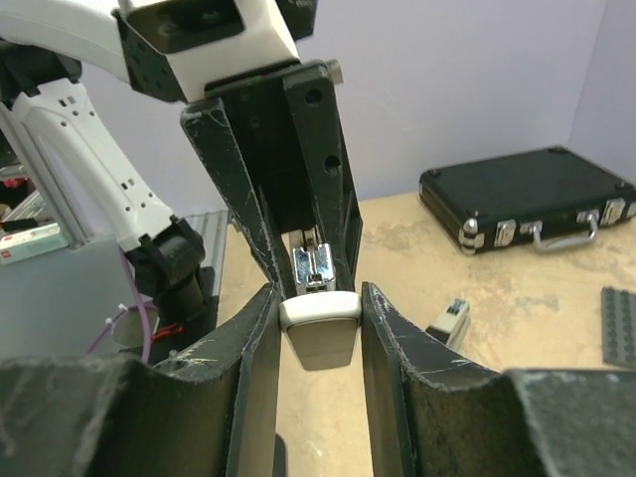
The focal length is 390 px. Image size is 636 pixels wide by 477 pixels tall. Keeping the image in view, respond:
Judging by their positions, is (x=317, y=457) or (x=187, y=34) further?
(x=317, y=457)

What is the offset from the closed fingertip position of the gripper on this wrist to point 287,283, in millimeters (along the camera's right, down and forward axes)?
(-17, 1, 44)

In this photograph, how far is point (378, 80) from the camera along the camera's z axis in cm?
70.3

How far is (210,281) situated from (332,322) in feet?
1.73

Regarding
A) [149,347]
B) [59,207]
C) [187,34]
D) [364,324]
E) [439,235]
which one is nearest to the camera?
[364,324]

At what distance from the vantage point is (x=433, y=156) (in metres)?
0.80

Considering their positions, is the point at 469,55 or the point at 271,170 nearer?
the point at 271,170

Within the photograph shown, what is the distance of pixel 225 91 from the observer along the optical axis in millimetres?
180

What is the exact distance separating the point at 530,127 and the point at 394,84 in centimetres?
31.4

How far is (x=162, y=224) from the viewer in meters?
0.48

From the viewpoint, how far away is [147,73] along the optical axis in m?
0.28

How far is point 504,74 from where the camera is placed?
0.73 m

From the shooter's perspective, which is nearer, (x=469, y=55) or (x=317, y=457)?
(x=317, y=457)

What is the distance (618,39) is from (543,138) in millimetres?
205

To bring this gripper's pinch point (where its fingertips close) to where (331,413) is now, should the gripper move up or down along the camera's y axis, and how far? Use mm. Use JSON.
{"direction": "down", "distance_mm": 166}

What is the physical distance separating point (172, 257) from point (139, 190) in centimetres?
8.9

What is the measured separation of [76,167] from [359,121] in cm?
48.1

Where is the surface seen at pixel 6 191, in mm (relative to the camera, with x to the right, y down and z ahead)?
(-1086, -181, 1313)

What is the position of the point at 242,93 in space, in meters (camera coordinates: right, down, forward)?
(-0.039, -0.070, 0.181)

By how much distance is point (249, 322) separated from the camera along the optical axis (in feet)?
0.33

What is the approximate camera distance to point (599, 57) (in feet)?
2.35

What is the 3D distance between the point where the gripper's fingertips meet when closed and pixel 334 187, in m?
0.06

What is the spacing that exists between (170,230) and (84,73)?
35.9 cm

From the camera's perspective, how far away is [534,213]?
58.8cm

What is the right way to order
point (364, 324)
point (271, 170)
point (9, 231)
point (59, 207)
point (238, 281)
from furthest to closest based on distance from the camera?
point (9, 231) > point (59, 207) > point (238, 281) > point (271, 170) > point (364, 324)

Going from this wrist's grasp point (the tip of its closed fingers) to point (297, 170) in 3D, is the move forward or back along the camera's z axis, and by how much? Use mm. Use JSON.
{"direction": "forward", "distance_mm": 64}

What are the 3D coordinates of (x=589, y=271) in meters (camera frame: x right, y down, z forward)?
(0.378, 0.039, 0.554)
